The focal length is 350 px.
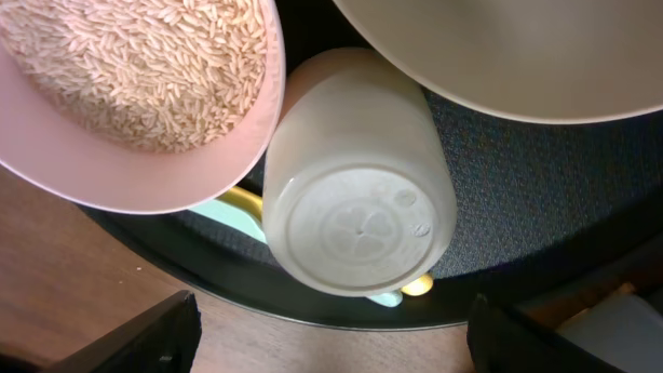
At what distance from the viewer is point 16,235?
0.695 feet

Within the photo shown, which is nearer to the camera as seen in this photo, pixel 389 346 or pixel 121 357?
pixel 121 357

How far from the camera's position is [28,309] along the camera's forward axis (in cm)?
24.5

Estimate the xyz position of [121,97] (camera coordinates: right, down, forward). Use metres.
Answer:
(-0.090, -0.038, 0.150)

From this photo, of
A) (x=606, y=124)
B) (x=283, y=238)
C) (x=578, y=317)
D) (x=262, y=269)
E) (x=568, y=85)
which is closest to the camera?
(x=283, y=238)

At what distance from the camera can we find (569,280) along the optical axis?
21.3cm

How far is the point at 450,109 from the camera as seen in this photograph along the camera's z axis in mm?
169

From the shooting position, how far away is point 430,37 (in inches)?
4.83

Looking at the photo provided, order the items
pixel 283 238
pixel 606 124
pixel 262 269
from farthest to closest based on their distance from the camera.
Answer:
pixel 262 269 → pixel 606 124 → pixel 283 238

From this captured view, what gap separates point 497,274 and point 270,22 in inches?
7.89

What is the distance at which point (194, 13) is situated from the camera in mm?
136

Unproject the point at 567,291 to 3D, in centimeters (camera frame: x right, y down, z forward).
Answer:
(14.5, 6.4, 21.2)

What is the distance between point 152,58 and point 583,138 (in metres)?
0.207

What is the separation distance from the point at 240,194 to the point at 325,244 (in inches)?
3.71

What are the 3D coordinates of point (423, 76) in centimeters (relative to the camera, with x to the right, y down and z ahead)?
(3.0, -3.6, 11.3)

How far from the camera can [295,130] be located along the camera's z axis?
11.2 centimetres

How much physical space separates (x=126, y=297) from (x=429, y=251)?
0.222 meters

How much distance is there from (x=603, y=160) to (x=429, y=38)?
0.428 ft

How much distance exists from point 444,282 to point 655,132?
0.455 ft

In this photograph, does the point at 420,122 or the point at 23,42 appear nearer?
the point at 420,122

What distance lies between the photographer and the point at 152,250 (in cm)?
19.4

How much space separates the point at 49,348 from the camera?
267 mm
